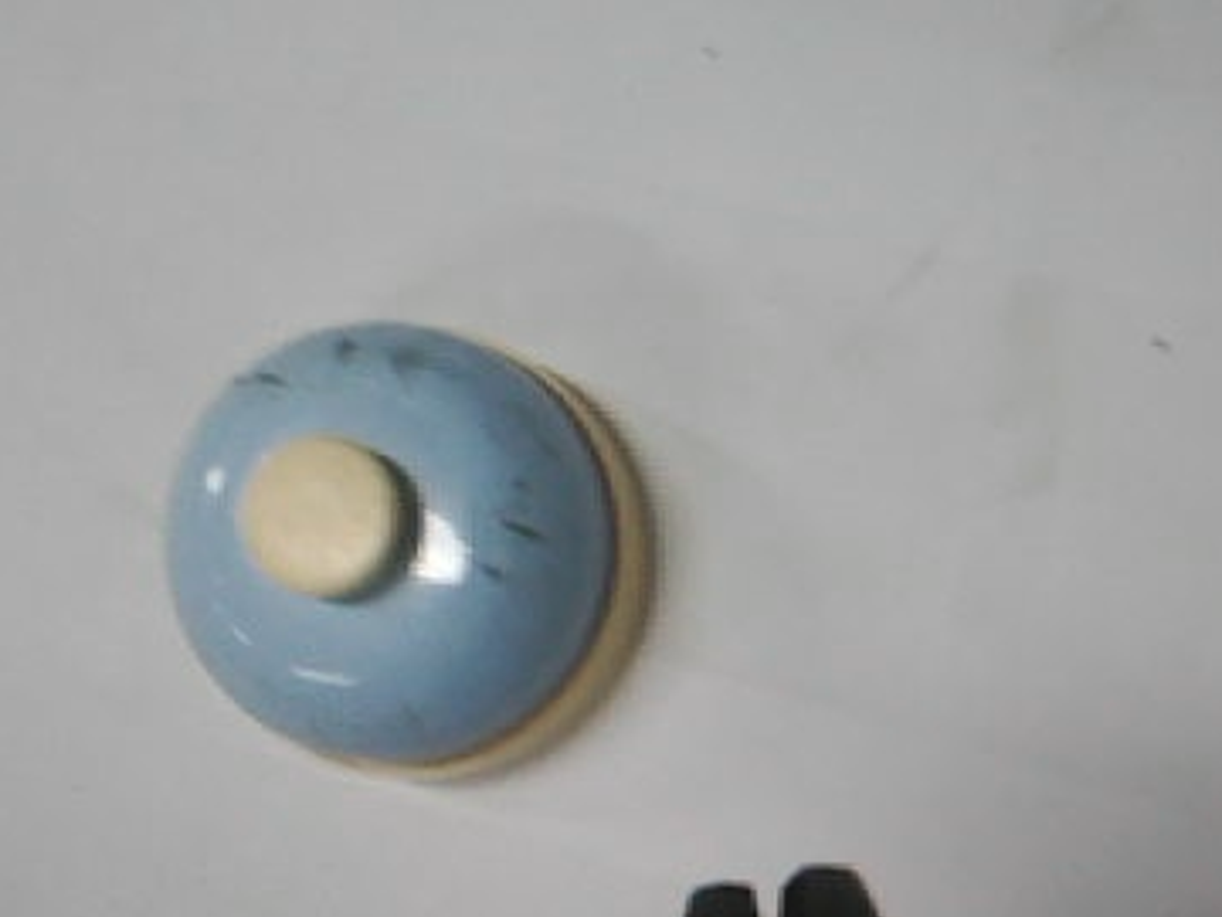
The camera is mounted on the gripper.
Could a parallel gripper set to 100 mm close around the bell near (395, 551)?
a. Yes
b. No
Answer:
a
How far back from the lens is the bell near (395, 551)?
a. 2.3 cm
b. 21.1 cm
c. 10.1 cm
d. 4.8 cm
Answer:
b
